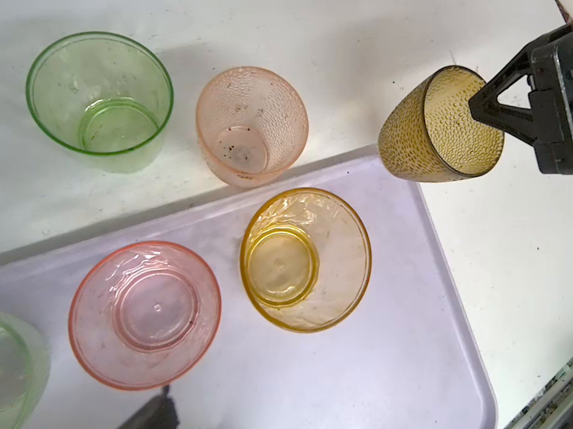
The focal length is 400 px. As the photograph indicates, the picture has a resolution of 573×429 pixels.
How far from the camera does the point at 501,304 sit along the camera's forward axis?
38.4 cm

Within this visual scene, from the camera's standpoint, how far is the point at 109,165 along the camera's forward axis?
0.29 metres

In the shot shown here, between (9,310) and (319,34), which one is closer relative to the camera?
(9,310)

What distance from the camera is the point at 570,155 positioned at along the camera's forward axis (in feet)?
0.59

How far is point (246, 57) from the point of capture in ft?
1.21

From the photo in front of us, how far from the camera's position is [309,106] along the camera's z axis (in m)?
0.37

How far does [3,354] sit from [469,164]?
0.32 meters

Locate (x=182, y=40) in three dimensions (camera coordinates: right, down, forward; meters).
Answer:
(-0.084, -0.139, 0.359)

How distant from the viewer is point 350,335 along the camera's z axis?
34.5 cm

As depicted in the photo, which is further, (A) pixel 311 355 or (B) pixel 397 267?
(B) pixel 397 267

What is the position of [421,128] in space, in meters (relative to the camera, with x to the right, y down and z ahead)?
(0.088, -0.053, 0.249)

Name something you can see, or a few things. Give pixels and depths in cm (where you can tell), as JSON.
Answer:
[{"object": "lilac tray", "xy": [345, 394], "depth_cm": 33.7}, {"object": "bright green glass", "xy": [99, 101]}, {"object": "peach glass", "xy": [252, 125]}, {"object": "tilted dimpled brown glass", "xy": [426, 133]}]

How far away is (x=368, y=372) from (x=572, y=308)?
0.842ft

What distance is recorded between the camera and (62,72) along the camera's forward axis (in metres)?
0.28

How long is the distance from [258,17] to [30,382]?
30.2cm

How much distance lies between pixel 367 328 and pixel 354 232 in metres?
0.11

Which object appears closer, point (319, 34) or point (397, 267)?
point (397, 267)

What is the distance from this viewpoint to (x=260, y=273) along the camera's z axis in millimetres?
337
